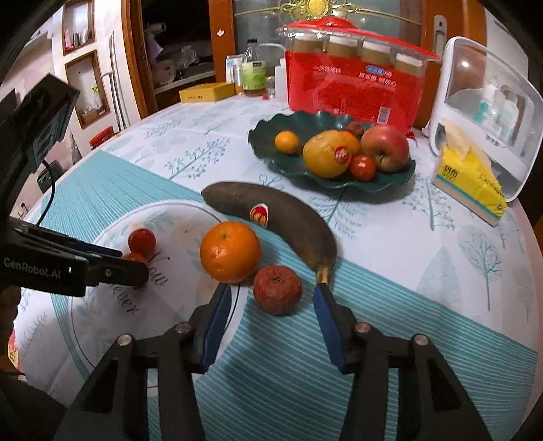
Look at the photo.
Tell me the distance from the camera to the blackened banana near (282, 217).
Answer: 0.162 metres
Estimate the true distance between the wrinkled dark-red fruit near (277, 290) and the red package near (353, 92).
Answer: 0.399 metres
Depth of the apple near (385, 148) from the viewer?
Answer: 0.205 metres
